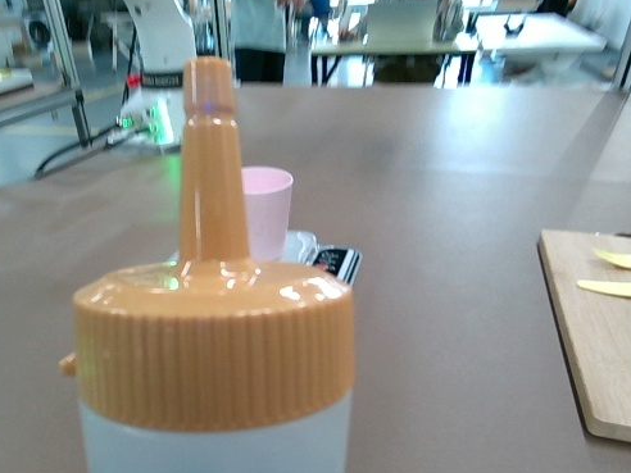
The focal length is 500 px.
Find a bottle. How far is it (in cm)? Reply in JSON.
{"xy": [210, 364], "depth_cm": 7.1}
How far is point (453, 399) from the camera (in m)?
0.400
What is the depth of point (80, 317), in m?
0.080
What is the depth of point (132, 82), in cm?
103.1
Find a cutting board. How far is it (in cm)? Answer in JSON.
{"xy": [621, 341], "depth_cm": 42.5}
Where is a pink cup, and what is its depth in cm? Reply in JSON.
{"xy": [267, 185], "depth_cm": 51.7}
